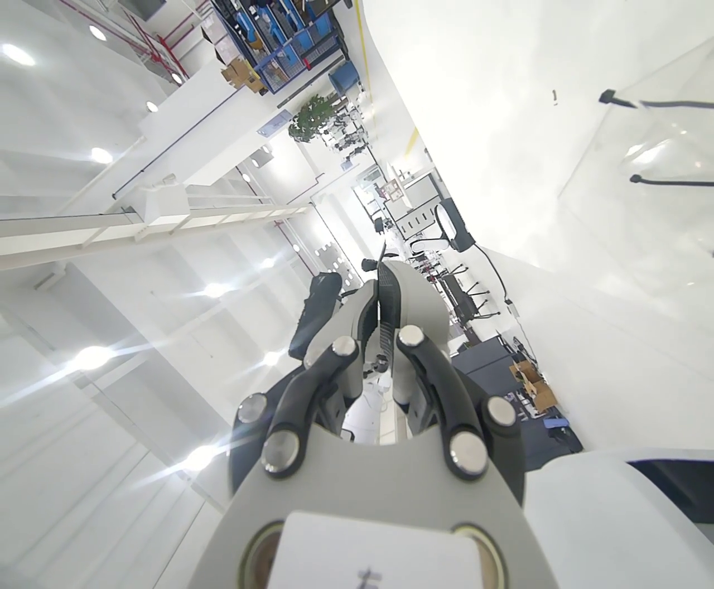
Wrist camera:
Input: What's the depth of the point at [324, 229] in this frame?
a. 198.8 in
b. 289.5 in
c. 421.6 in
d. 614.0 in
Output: b. 289.5 in
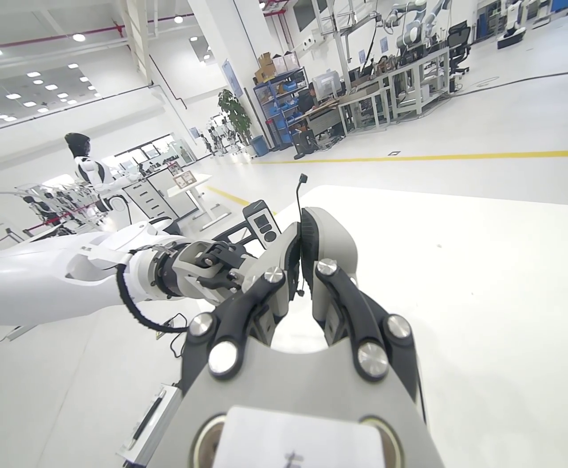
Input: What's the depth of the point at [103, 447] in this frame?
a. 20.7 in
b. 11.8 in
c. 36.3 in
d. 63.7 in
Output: c. 36.3 in
